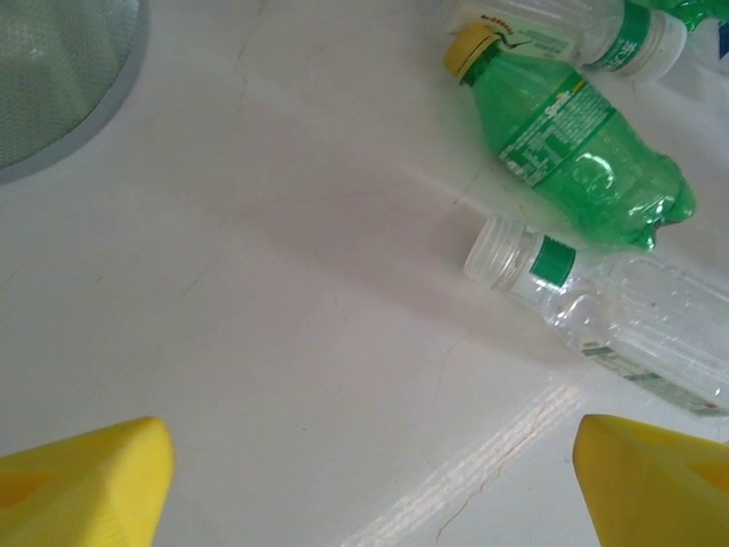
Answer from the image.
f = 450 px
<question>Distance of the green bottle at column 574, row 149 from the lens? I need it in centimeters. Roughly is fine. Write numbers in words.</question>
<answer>twenty-three centimetres</answer>
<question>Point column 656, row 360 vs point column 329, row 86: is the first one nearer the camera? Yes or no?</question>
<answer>yes</answer>
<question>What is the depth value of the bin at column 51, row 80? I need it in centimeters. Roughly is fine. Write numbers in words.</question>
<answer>twenty-one centimetres</answer>
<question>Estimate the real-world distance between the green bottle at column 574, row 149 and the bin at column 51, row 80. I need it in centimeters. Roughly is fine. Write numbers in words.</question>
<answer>twenty-six centimetres</answer>
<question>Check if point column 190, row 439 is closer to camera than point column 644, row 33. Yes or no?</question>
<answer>yes</answer>
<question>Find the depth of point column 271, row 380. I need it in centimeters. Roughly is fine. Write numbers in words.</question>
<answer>twenty-four centimetres</answer>
